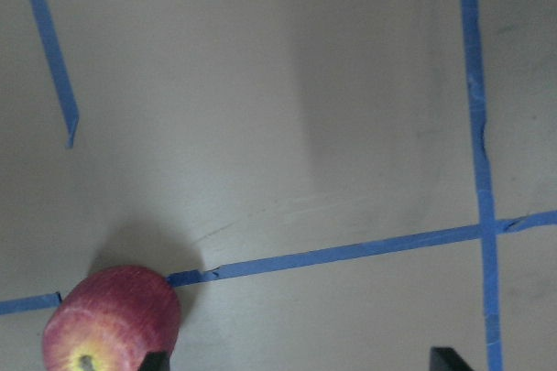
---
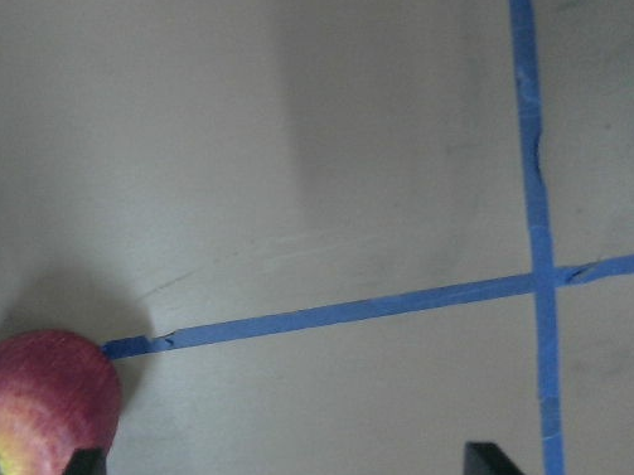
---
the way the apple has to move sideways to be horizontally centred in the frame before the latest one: right.
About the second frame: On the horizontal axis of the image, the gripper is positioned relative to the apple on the right.
